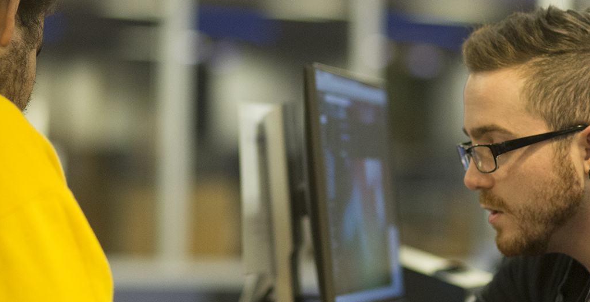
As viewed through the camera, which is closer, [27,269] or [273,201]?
[27,269]

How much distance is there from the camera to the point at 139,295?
16.3 ft

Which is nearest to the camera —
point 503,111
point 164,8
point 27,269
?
point 27,269

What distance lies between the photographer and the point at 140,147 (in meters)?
5.23

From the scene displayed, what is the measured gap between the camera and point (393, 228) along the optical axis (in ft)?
6.34

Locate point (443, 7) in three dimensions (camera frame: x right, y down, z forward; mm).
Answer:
(981, -942, 5375)

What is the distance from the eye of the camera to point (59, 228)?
75 centimetres

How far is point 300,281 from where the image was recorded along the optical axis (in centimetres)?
170

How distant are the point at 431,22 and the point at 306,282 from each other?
212 cm

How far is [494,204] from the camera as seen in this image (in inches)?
51.2

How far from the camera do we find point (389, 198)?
1934 mm

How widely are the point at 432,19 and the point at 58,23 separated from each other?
2.45m

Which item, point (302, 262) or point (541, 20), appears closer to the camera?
point (541, 20)

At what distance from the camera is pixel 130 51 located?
5320mm

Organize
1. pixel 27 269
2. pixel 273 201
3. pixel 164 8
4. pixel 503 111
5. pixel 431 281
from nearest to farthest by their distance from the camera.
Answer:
1. pixel 27 269
2. pixel 503 111
3. pixel 273 201
4. pixel 431 281
5. pixel 164 8

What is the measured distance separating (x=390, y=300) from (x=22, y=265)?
1.24 m

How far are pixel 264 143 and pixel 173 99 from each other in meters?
3.47

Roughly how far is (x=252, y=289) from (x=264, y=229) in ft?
0.63

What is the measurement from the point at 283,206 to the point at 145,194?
3.69 m

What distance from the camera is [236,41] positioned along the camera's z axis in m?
5.33

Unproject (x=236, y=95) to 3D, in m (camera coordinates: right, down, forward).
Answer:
(-0.39, -0.36, 5.34)

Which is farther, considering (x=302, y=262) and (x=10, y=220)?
(x=302, y=262)

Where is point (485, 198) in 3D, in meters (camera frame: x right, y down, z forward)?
(0.31, 0.08, 1.32)
